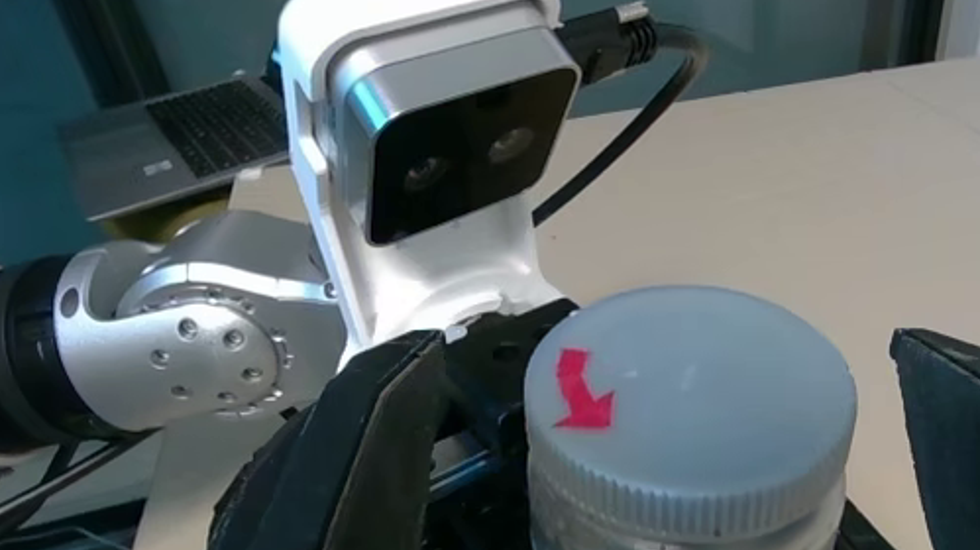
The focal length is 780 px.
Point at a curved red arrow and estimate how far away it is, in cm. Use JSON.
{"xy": [590, 411], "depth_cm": 12.2}
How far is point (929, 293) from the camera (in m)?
0.45
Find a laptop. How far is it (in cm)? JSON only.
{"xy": [136, 156], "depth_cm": 69.7}
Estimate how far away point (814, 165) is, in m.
0.60
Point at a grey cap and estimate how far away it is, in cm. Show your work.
Pixel: (690, 409)
Edge pixels: (527, 414), (855, 414)
Apparent size = 855 − 527 = 328 px
True size ≈ 5.1 cm
Distance = focal length × true size / apparent size = 780 × 5.1 / 328 = 12.1 cm
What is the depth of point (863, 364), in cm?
39.5
